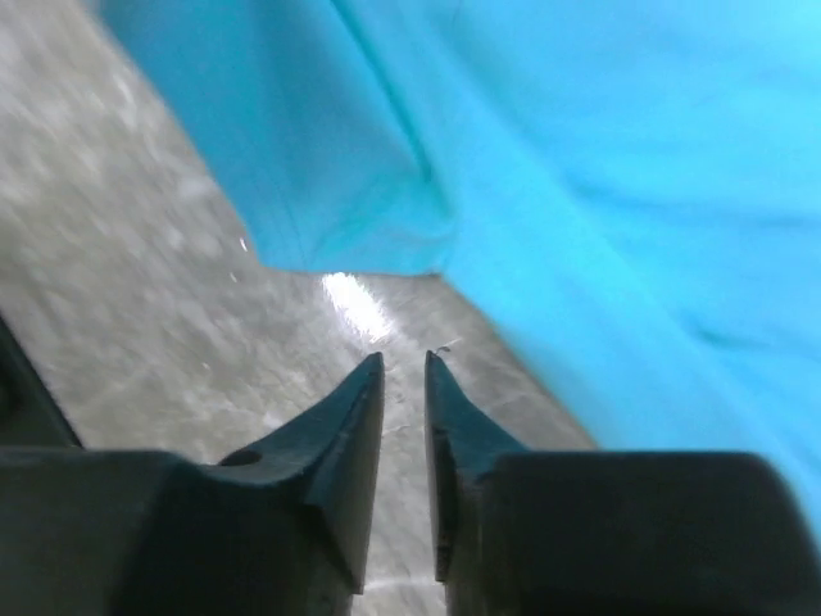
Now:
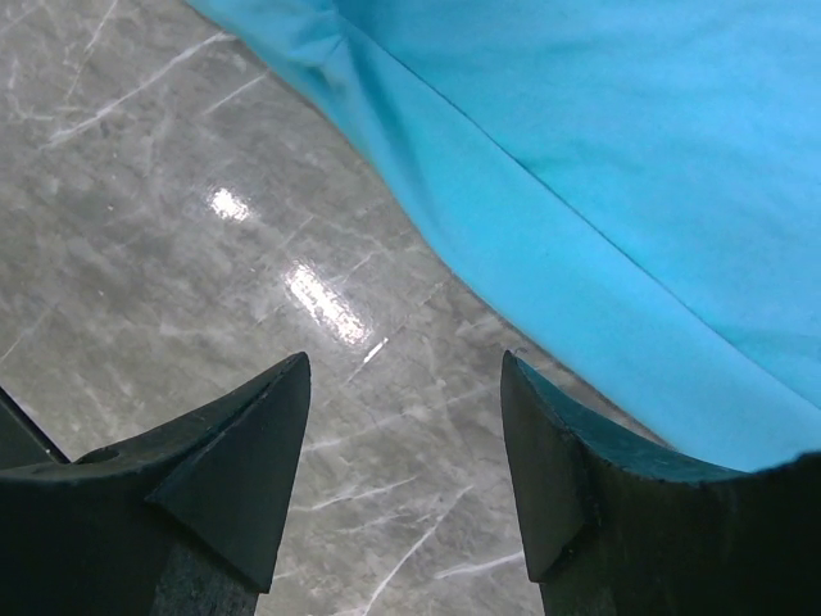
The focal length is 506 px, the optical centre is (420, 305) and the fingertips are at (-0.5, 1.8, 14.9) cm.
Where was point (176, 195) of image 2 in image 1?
[309, 282]
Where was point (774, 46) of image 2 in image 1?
out of view
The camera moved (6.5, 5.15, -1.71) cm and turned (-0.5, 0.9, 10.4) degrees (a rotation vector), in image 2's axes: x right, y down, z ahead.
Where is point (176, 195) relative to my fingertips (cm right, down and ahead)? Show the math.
Match in image 1: (309, 282)
Lens distortion: small
Without the rotation = (309, 282) rotated by (0.5, -0.9, -10.4) degrees = (298, 299)
Disparity in x = 298 - 176 = 122 px
Pixels from centre = 298 - 420 = -122 px
Depth = (focal length * move right - pixels from centre * move ahead) / disparity = (506 * 6.5 - (-122) * (-1.71)) / 122 = (3289 - 208.62) / 122 = 3080.38 / 122 = 25.2 cm
Right of the camera = (x - centre x) * depth / focal length = (176 - 420) * 25.2 / 506 = -12.2 cm
Down from the camera = (y - centre y) * depth / focal length = (195 - 305) * 25.2 / 506 = -5.5 cm
Offset = (right, down, depth) - fingertips = (-12.2, -5.5, 25.2) - (-0.5, 1.8, 14.9) = (-11.7, -7.3, 10.3) cm
Between the fingers? no
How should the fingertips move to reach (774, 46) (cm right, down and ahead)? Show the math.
Match in image 1: out of view, so can't triangulate
Depth by eye: about 20.9 cm
Right of the camera: about 14.8 cm
Down from the camera: about -10.8 cm
Offset = (right, down, depth) - fingertips = (14.8, -10.8, 20.9) - (-0.5, 1.8, 14.9) = (15.3, -12.6, 6.0) cm
Between the fingers? no
